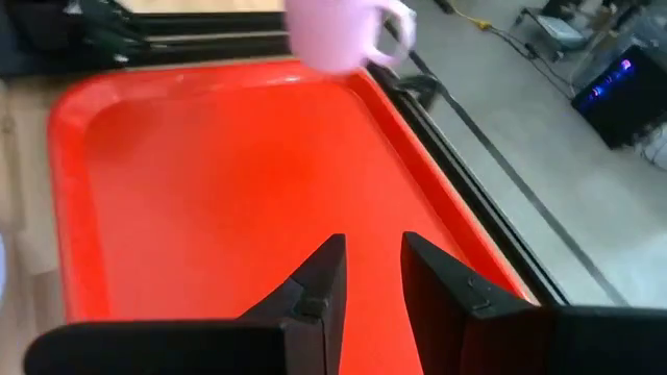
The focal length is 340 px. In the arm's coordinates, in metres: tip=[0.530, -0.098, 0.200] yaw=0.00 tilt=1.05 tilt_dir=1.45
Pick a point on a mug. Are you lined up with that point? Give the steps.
Mug: pixel (339, 32)
Where the gripper would land if it went straight down: (299, 369)
Gap right in the picture ≈ -0.005 m (measured in the arm's xy plane; from this camera angle, the point appears right of the landing spot)
Gap up in the picture ≈ 0.220 m
Picture right, in the arm's axes = (cos(yaw), sin(yaw)) = (cos(0.00), sin(0.00)) = (1.000, 0.000)
Picture up, in the arm's axes = (-sin(yaw), cos(yaw)) = (0.000, 1.000)
Move = gap right × picture right + gap up × picture up = -0.005 × (1.000, 0.000) + 0.220 × (0.000, 1.000) = (-0.005, 0.220) m
Goal = tip + move = (0.530, -0.098) + (-0.005, 0.220) = (0.525, 0.122) m
Distance to move = √((-0.005)² + 0.220²) = 0.220 m
Lined up (within 0.02 m)? 0.220 ≥ 0.02, so no
